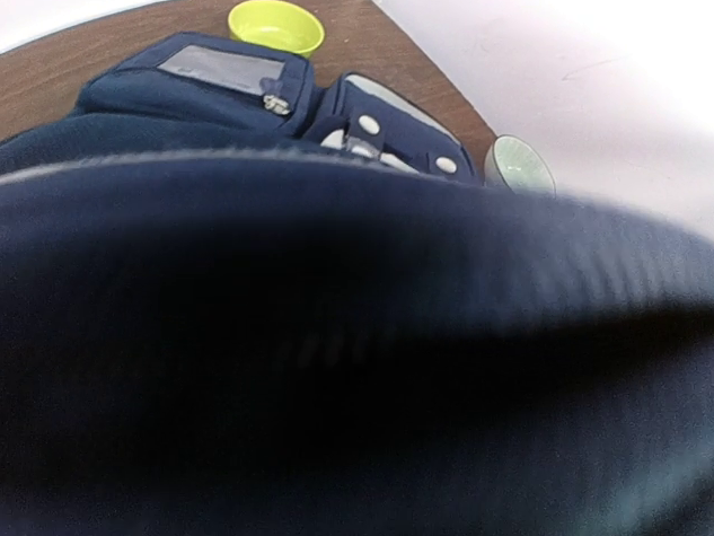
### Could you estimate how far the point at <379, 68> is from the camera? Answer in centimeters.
The depth is 49.0 cm.

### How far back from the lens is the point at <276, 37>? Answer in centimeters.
Somewhere near 41.7 cm.

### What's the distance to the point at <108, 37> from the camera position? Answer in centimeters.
Maybe 33.7 cm.

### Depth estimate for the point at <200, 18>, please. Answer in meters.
Somewhere near 0.400 m.

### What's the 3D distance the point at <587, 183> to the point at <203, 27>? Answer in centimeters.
Around 58.8 cm, point to point.

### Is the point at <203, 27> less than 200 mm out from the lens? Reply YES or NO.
NO

